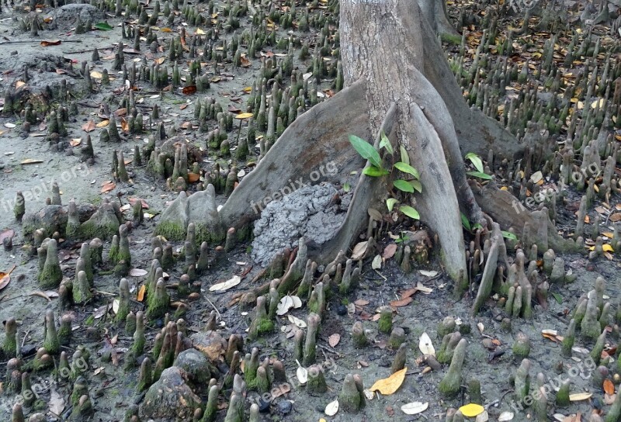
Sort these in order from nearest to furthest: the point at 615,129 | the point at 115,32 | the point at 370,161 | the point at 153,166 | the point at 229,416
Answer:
the point at 229,416
the point at 370,161
the point at 153,166
the point at 615,129
the point at 115,32

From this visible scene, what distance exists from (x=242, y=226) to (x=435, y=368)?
1.73 m

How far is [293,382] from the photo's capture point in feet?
11.7

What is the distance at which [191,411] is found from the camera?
10.7ft

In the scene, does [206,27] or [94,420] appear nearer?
[94,420]

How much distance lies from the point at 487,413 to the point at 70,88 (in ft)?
17.2

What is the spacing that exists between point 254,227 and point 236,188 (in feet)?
1.00

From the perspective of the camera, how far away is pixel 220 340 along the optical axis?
12.0 feet

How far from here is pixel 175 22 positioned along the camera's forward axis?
890cm

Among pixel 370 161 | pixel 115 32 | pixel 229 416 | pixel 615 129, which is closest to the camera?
pixel 229 416

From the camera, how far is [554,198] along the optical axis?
5.02 m

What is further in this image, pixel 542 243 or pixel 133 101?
pixel 133 101

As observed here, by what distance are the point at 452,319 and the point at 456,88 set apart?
209 centimetres

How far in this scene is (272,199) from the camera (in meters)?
4.70

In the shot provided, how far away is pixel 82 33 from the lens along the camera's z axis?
8367 mm

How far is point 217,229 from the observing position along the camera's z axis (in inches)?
180

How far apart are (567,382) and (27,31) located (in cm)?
756

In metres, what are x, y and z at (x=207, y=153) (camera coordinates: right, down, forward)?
(-0.90, -0.50, 5.82)

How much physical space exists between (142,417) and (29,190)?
2.65m

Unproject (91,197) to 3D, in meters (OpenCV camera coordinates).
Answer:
(-1.70, -0.11, 5.18)

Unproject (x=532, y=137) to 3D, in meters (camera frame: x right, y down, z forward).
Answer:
(1.92, -0.63, 5.77)

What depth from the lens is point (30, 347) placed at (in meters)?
3.72
